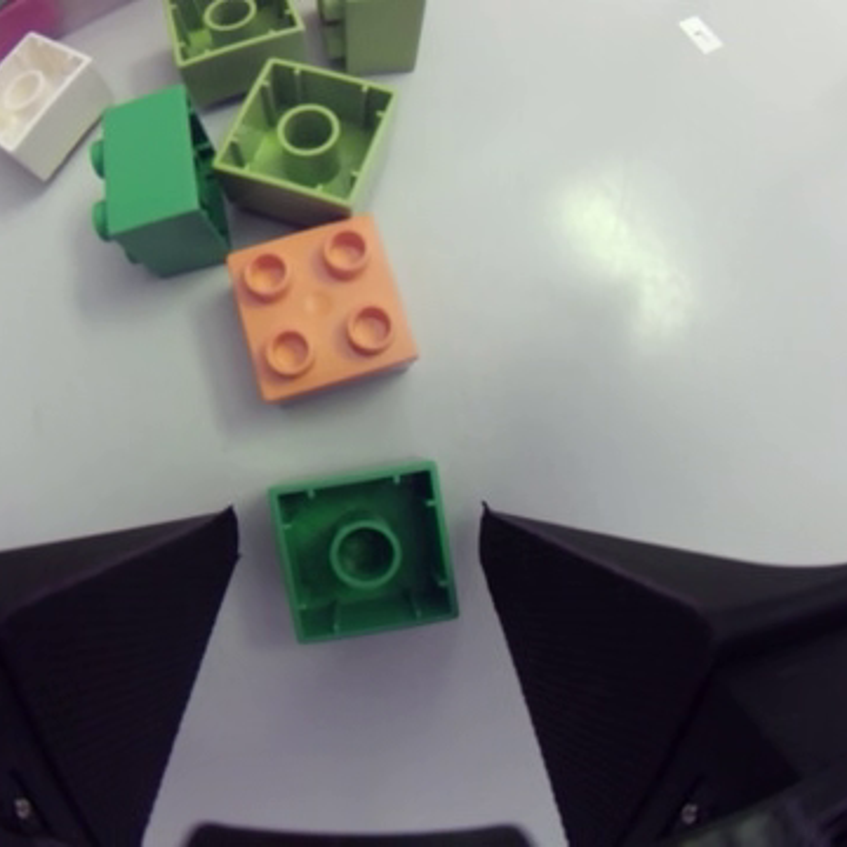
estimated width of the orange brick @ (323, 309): 3.2 cm
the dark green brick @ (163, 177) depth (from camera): 9.3 cm
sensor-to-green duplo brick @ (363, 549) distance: 10.6 cm
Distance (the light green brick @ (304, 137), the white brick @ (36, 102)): 7.3 cm
